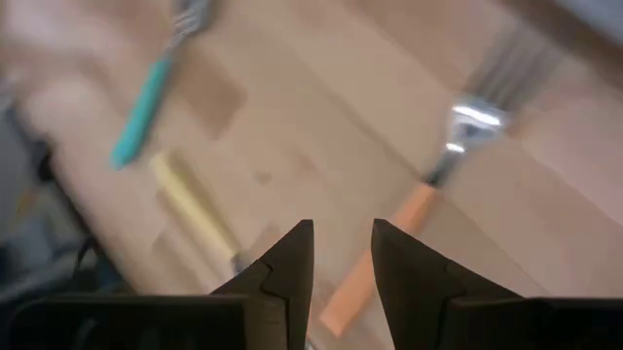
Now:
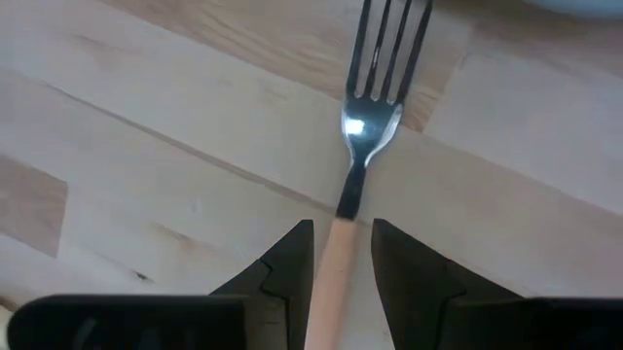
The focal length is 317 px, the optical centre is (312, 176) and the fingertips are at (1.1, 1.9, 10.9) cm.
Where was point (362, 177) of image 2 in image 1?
[454, 160]
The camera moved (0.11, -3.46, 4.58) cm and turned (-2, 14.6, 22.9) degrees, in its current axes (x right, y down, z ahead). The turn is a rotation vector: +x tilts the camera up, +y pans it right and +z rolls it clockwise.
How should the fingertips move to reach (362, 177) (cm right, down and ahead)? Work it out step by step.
Same point in image 1: (454, 160)
Lens distortion: small
Corrected for the turn = (454, 160) rotated by (2, -14.6, -22.9) degrees = (350, 115)
Disparity in y = 115 - 177 = -62 px
Pixels from centre = 115 - 176 = -61 px
Depth = (focal length × move down - pixels from centre × move ahead) / disparity = (317 × (-3.46) - (-61) × 4.58) / (-62) = (-1096.82 - (-279.38)) / (-62) = -817.44 / (-62) = 13.2 cm
Right of the camera = (x - centre x) × depth / focal length = (362 - 312) × 13.2 / 317 = 2.1 cm
Down from the camera = (y - centre y) × depth / focal length = (177 - 176) × 13.2 / 317 = 0.0 cm
From the fingertips = (right, down, depth) - fingertips = (2.1, 0.0, 13.2) - (1.1, 1.9, 10.9) = (1.0, -1.9, 2.3) cm
Between the fingers? no
